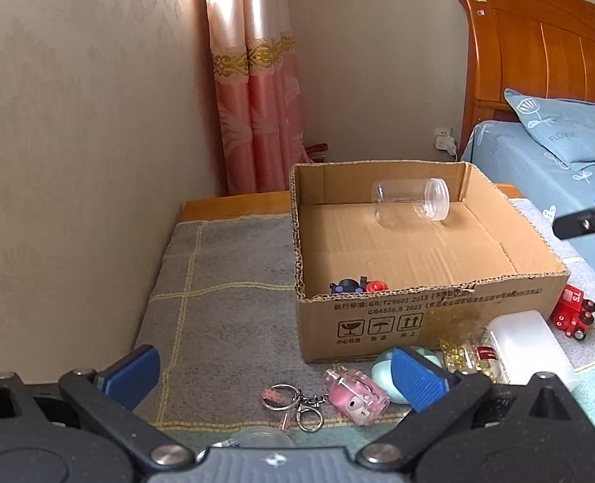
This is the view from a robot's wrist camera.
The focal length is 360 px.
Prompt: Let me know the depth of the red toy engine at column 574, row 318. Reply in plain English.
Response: In camera coordinates, the red toy engine at column 574, row 318 has a depth of 27.6 centimeters.

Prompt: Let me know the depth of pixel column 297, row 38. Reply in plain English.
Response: In camera coordinates, pixel column 297, row 38 has a depth of 121.8 centimeters.

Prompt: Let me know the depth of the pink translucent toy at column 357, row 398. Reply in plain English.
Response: In camera coordinates, the pink translucent toy at column 357, row 398 has a depth of 24.0 centimeters.

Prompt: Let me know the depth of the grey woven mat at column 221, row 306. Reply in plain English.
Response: In camera coordinates, the grey woven mat at column 221, row 306 has a depth of 34.8 centimeters.

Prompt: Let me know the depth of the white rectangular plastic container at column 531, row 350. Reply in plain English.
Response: In camera coordinates, the white rectangular plastic container at column 531, row 350 has a depth of 24.0 centimeters.

